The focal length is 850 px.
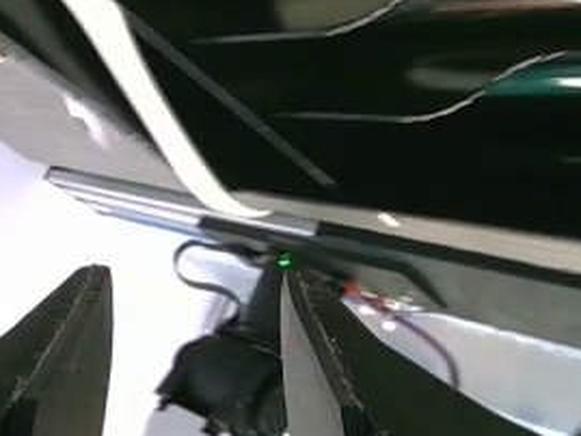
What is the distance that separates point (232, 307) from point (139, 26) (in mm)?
432

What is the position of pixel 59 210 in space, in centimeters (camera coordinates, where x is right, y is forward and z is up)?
(-23.0, 82.5, 0.8)

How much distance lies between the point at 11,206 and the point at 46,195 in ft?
0.129

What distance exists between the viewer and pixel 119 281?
898 mm

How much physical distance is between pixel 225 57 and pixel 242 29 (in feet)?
0.037

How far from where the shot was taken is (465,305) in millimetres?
570

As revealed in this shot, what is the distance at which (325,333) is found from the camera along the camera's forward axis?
107mm

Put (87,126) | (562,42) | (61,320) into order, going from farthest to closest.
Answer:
(87,126) → (562,42) → (61,320)

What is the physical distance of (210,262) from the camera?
2.337 feet

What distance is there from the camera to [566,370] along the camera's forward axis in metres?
0.618

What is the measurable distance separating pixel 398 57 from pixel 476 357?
0.482 meters

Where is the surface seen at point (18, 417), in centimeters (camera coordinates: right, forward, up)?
(-2.5, 7.8, -1.9)

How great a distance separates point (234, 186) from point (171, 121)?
40 mm

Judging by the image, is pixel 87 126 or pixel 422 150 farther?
pixel 87 126

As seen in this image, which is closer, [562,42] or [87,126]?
[562,42]

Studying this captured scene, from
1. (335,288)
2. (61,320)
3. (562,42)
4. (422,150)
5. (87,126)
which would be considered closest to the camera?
(61,320)

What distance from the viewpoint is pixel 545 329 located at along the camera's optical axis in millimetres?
543

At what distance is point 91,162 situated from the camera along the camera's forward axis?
2.176ft

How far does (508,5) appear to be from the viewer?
0.222 m

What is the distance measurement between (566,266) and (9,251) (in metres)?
0.541

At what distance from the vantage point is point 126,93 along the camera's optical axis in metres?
0.306

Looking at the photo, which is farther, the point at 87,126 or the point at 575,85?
the point at 87,126

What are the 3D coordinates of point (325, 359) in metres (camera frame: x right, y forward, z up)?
(0.004, 0.098, -0.016)
